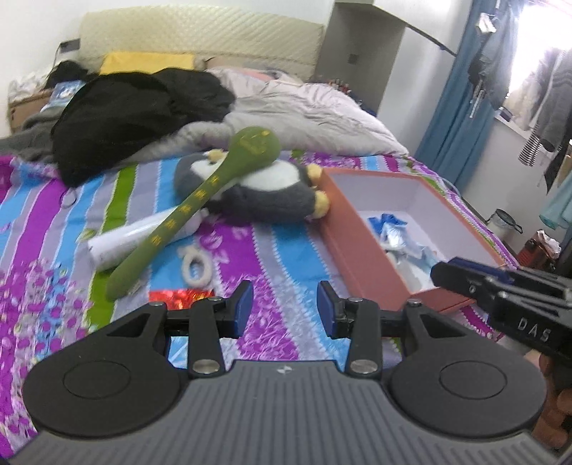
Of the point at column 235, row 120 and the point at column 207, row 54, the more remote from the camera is the point at column 207, row 54.
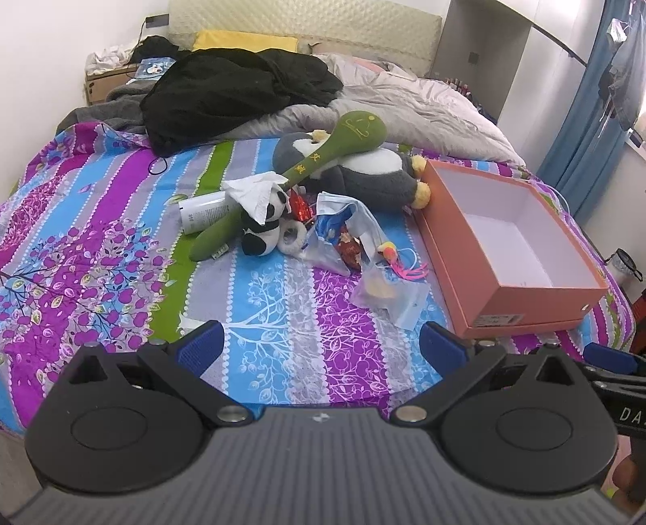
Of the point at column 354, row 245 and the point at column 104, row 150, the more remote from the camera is the point at column 104, row 150.
